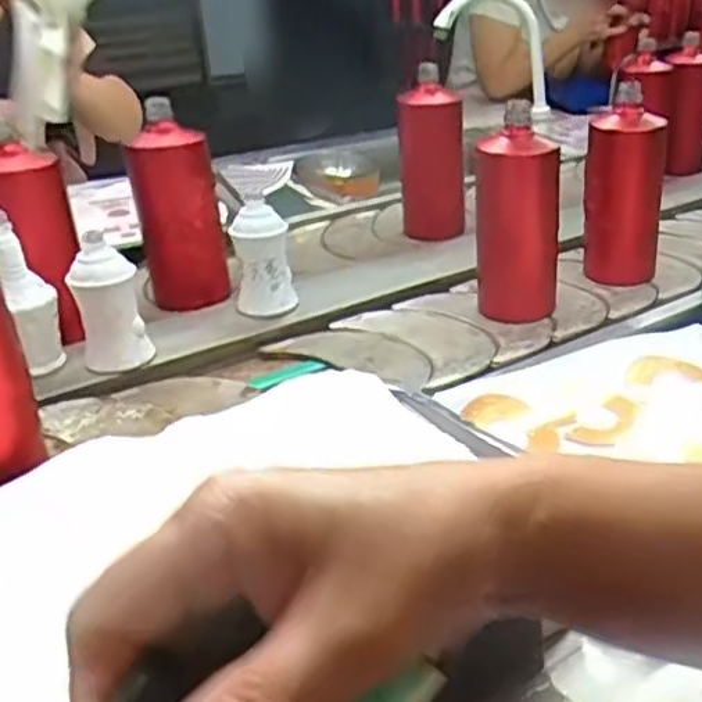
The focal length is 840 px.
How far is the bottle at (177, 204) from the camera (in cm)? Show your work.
Opposite edges: (157, 96), (194, 309)
Actual span ≈ 23.3 cm
Apparent span = √((194 − 157)² + (309 − 96)²) = 216 px
Distance = focal length × actual span ÷ apparent span = 840 × 23.3 ÷ 216 = 90.6 cm
